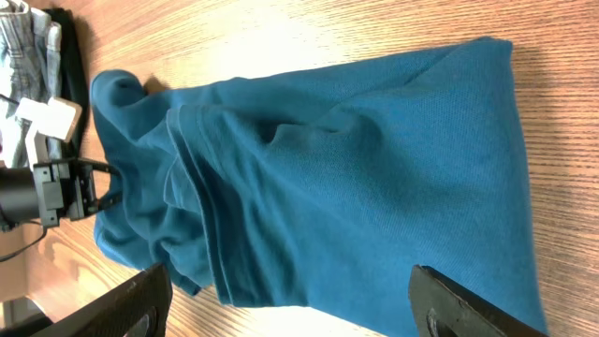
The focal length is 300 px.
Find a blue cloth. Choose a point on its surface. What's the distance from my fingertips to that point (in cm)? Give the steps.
Where the fingertips would meet: at (295, 279), depth: about 9.5 cm
Blue cloth: at (323, 177), depth: about 19.2 cm
Forward = object depth - fingertip depth = 19.2 - 9.5 = 9.7 cm
Right of the fingertips: about 1.7 cm
Down from the fingertips: about -2.9 cm
Total distance = sqrt(forward^2 + right^2 + down^2) = sqrt(9.7^2 + 1.7^2 + (-2.9)^2) = 10.3 cm
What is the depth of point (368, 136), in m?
0.190
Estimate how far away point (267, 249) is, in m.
0.246
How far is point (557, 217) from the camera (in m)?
0.158
